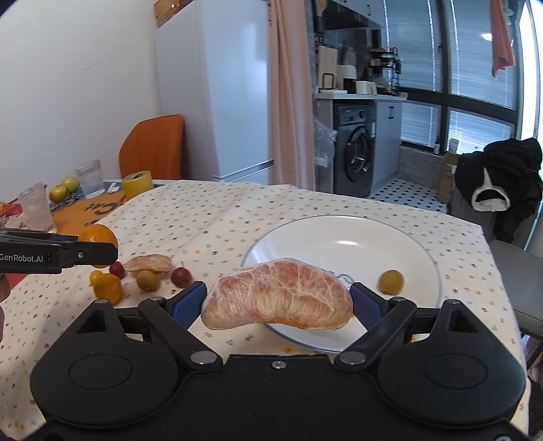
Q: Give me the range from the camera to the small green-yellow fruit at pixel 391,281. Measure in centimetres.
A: 24 centimeters
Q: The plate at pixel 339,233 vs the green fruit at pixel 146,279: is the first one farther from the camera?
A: yes
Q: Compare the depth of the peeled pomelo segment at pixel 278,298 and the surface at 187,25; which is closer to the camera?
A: the peeled pomelo segment at pixel 278,298
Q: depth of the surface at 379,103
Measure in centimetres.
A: 183 centimeters
